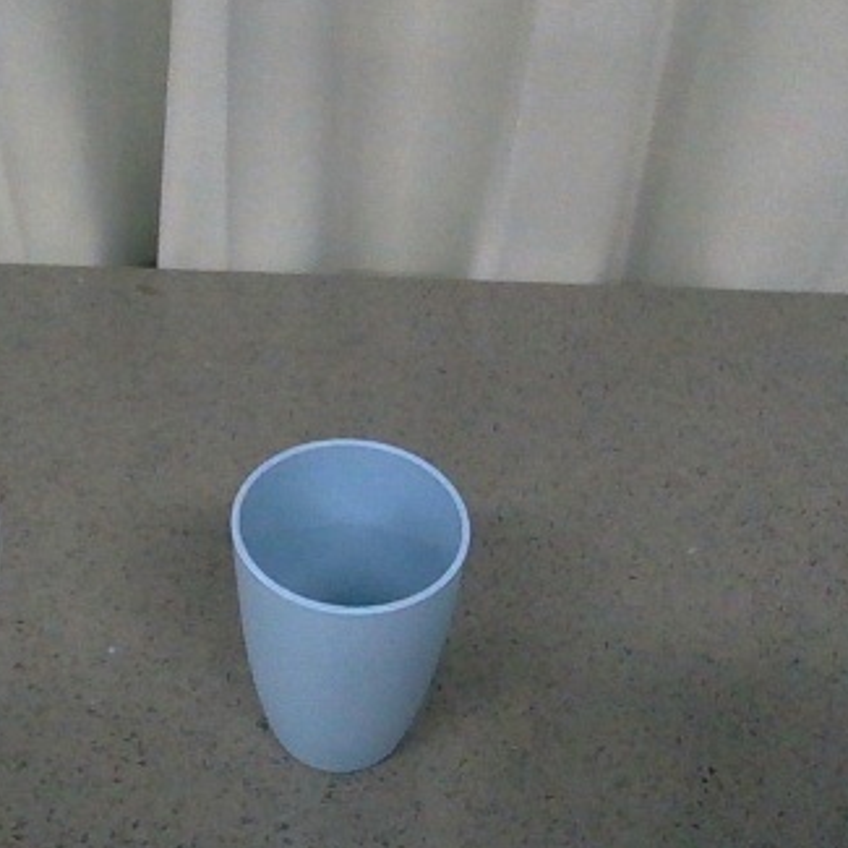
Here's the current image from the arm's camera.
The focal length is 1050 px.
**Please estimate how far the cup lies ahead of the gripper tips along its pointing axis. Use inches. Number only.**
8.5

